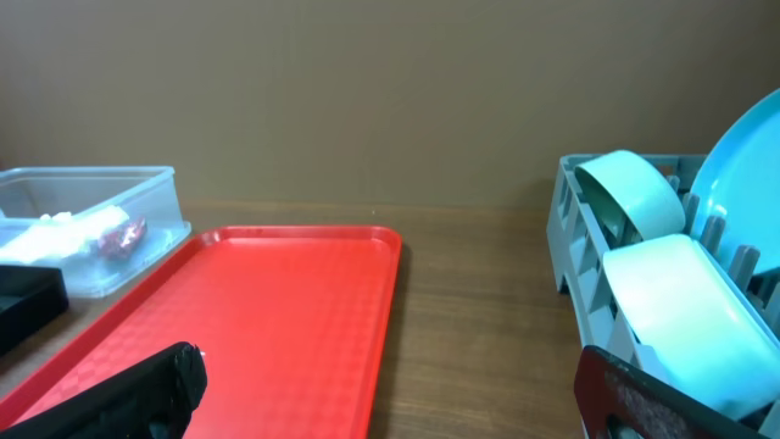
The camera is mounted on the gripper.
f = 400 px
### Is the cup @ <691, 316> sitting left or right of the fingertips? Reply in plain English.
The cup @ <691, 316>? right.

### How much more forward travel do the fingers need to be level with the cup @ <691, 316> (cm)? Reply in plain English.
About 9.5 cm along the axis.

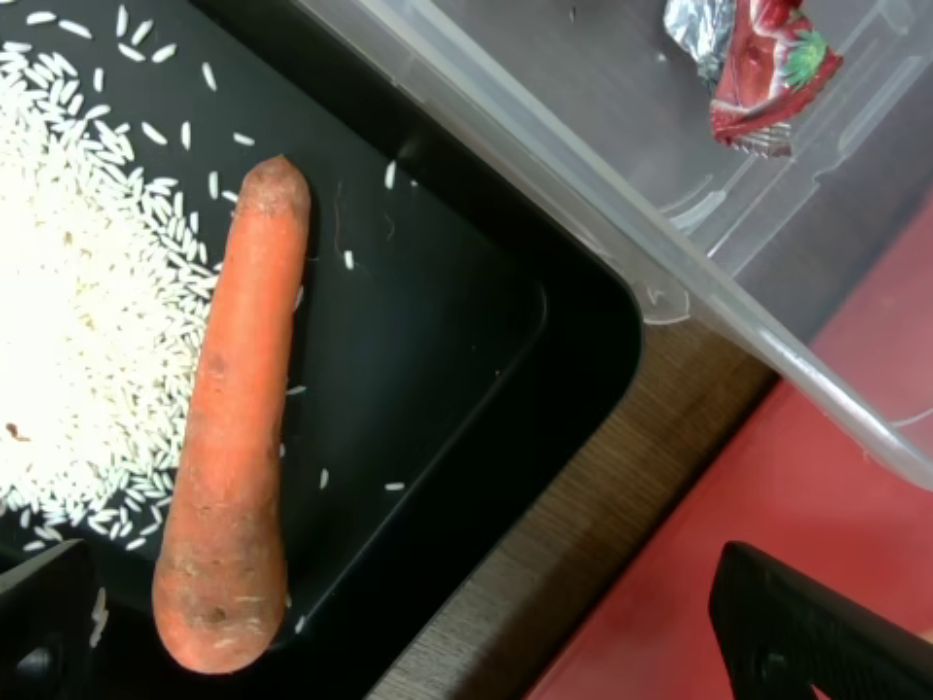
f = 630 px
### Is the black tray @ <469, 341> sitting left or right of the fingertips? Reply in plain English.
The black tray? right.

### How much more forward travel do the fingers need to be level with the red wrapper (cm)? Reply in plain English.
About 10.1 cm along the axis.

